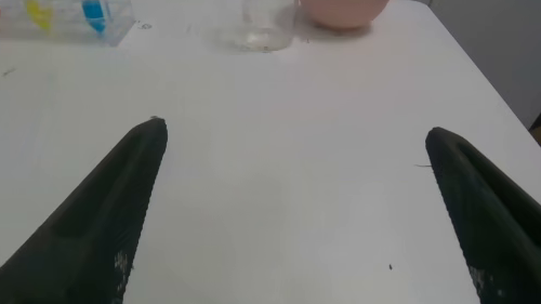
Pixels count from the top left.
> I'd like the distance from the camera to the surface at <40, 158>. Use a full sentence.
From where the picture was taken, the surface at <40, 158> is about 12.0in away.
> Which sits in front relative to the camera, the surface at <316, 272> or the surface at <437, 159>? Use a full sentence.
Of the surface at <316, 272> and the surface at <437, 159>, the shallower in depth is the surface at <437, 159>.
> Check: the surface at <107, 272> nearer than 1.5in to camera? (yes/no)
No.
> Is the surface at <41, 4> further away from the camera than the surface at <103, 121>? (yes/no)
Yes.
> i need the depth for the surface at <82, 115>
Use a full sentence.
The surface at <82, 115> sits 13.8in from the camera.
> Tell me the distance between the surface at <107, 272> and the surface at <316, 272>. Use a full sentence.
In the real scene, the surface at <107, 272> and the surface at <316, 272> are separated by 7.2in, point to point.
